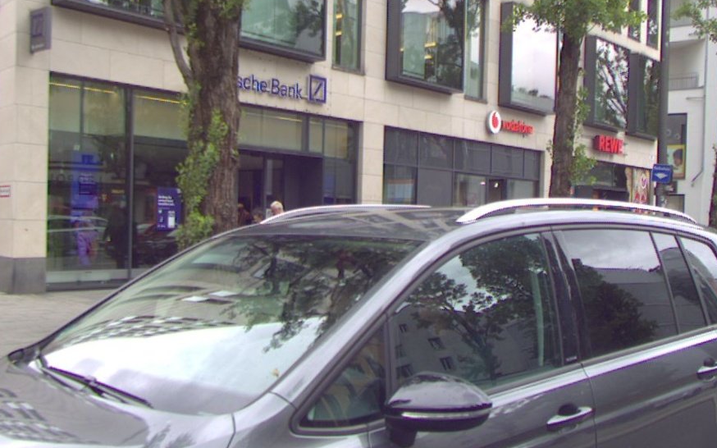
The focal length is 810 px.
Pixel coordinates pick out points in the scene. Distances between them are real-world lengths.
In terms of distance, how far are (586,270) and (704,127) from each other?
45.8 m

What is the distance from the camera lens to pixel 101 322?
3.25m

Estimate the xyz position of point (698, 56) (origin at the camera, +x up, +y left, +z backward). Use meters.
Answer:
(8.83, -18.61, -45.85)

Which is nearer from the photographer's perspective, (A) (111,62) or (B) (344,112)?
(A) (111,62)

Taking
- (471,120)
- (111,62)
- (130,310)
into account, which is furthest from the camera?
(471,120)

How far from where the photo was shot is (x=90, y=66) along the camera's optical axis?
15.2 meters

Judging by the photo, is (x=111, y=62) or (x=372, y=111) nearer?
(x=111, y=62)

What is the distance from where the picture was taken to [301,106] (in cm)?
1944

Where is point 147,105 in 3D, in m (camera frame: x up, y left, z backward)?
(2.45, 4.55, -17.26)

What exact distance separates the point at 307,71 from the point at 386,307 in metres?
16.4

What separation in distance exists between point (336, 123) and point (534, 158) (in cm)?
902

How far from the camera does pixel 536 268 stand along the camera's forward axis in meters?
5.01

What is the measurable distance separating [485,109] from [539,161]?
3922mm

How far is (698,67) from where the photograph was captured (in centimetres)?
4577

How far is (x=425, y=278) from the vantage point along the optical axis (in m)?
2.46

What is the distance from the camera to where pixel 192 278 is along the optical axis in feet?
11.4

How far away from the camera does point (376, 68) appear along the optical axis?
21.5 m

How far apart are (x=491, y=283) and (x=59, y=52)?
44.4ft

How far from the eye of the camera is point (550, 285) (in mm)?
3025

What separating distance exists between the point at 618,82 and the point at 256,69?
3693cm

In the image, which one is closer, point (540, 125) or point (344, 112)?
point (344, 112)

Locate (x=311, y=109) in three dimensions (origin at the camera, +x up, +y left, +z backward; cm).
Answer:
(266, 116, -1967)

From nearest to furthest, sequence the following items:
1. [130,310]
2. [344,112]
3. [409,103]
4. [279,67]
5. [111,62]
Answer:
[130,310]
[111,62]
[279,67]
[344,112]
[409,103]
